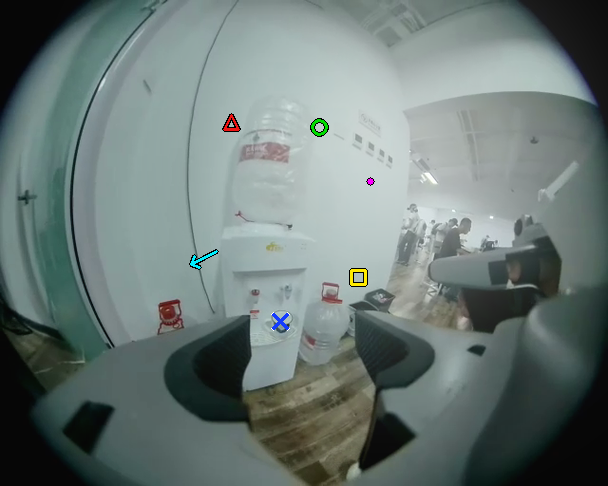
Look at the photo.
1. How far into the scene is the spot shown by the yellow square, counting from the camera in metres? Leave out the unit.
1.090
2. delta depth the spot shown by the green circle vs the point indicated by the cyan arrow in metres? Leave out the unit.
0.123
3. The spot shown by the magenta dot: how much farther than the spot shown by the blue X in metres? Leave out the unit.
0.443
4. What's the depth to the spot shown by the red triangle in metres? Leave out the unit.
0.454
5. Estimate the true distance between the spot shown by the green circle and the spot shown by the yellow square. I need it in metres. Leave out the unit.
1.066
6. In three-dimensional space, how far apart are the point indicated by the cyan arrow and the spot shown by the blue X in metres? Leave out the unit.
0.450
